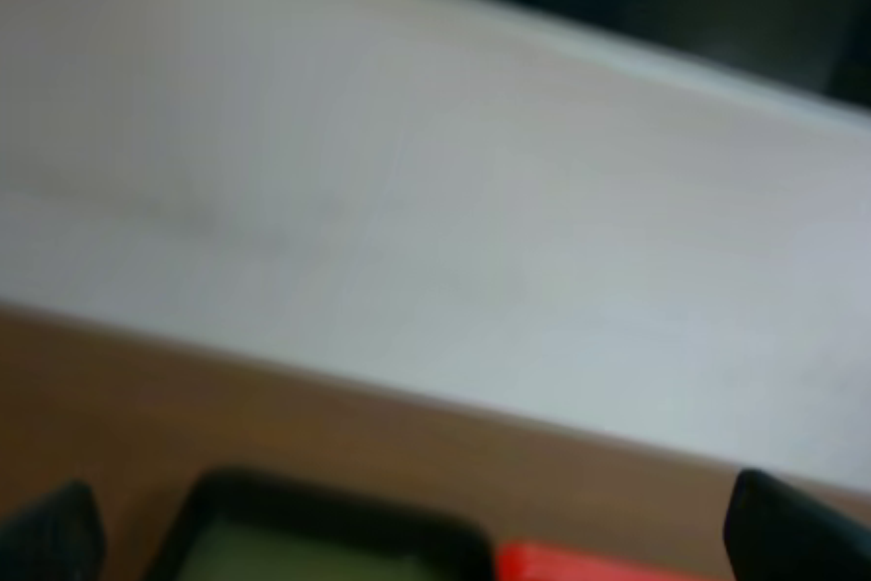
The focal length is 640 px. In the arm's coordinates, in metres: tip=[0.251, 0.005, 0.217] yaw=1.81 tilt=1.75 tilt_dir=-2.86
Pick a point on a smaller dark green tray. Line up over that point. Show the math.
Smaller dark green tray: pixel (321, 566)
Where the gripper would land: below the image
Offset right in the image ≈ 0.001 m
Offset up in the image ≈ 0.246 m
Image right, in the arm's axes = (cos(yaw), sin(yaw)) = (cos(1.81), sin(1.81)) = (-0.237, 0.972)
Image up, in the arm's axes = (-sin(yaw), cos(yaw)) = (-0.972, -0.237)
Move = offset right × image right + offset up × image up = 0.001 × (-0.237, 0.972) + 0.246 × (-0.972, -0.237) = (-0.239, -0.057) m
New position = tip + move = (0.251, 0.005) + (-0.239, -0.057) = (0.012, -0.052) m
Length of the move = √((-0.239)² + (-0.057)²) = 0.246 m
Lined up already (within 0.02 m)? 0.246 ≥ 0.02, so no
